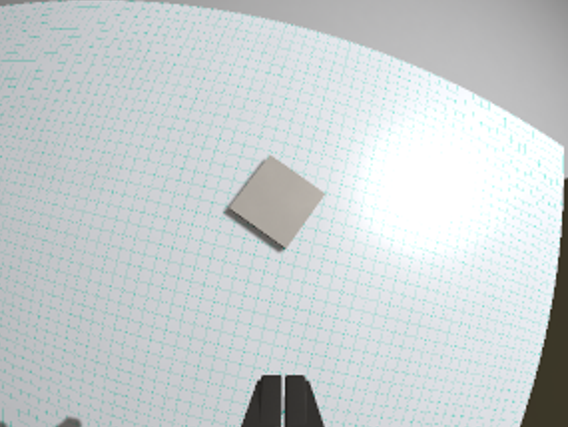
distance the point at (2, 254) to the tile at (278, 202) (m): 0.33
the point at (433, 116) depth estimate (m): 0.42
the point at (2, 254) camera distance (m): 0.33
